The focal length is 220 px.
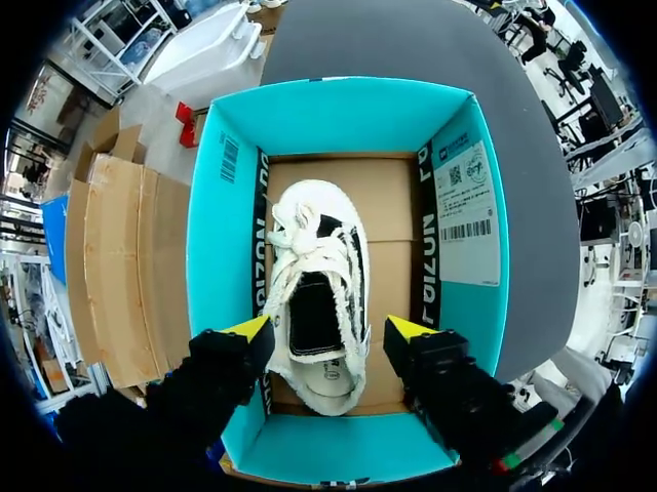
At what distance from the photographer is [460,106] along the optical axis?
5.44 inches

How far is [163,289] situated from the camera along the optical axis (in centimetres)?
37.8

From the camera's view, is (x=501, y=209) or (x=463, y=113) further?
(x=463, y=113)

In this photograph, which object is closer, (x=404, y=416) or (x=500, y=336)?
(x=500, y=336)

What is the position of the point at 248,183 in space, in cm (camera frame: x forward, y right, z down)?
(19.9, -8.1, -5.6)

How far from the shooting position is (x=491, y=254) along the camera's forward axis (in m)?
0.131

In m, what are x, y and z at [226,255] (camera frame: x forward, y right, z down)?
(0.164, -0.086, 0.012)

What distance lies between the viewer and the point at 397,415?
0.686 ft

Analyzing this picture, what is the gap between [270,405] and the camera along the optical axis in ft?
0.718

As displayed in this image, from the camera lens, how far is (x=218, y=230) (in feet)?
0.503

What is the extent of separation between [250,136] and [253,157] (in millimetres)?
23

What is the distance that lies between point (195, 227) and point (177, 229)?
1.440 feet

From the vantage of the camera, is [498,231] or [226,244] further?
[226,244]

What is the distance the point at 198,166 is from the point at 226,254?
74 millimetres

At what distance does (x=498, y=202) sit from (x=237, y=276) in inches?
8.64

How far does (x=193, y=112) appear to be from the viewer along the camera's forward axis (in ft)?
2.364

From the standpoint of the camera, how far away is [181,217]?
469 mm

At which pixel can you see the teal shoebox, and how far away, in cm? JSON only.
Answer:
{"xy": [221, 257], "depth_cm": 15.6}
